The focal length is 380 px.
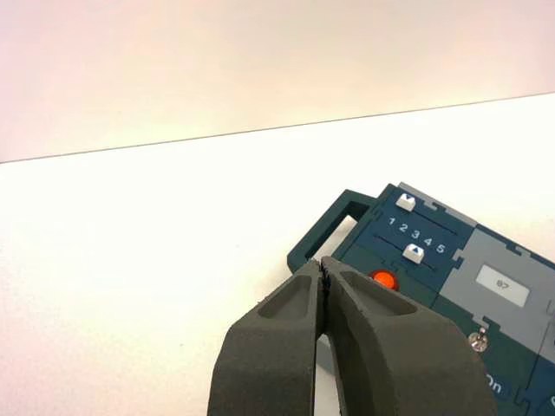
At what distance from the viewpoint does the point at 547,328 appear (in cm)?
34.5

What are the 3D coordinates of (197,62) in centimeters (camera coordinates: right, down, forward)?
(-11.0, -20.1, 52.6)

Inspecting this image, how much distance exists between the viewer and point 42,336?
1.432 feet

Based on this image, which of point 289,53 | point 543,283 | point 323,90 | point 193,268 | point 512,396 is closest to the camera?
point 512,396

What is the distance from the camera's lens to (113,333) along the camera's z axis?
1.434ft

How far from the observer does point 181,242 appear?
0.508 meters

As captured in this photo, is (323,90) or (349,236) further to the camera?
(323,90)

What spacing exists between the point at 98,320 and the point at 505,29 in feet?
2.319

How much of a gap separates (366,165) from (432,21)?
0.228 meters

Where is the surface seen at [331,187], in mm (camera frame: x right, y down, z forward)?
(81, -30, 559)

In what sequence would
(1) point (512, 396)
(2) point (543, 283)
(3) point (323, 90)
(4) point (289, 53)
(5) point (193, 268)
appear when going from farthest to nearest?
(3) point (323, 90), (4) point (289, 53), (5) point (193, 268), (2) point (543, 283), (1) point (512, 396)

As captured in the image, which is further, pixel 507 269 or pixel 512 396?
pixel 507 269

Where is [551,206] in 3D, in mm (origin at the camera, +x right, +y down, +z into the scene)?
(406, -2, 532)

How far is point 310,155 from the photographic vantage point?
1.965 feet

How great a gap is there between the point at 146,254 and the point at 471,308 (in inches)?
15.34

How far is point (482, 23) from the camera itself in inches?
21.74

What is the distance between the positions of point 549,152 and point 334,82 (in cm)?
37.7

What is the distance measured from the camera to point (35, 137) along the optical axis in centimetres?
57.4

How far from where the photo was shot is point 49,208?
54.6 cm

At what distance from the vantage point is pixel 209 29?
494 millimetres

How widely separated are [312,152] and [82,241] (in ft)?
1.168

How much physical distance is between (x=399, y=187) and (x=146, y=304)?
0.335 metres

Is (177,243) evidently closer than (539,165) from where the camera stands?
Yes
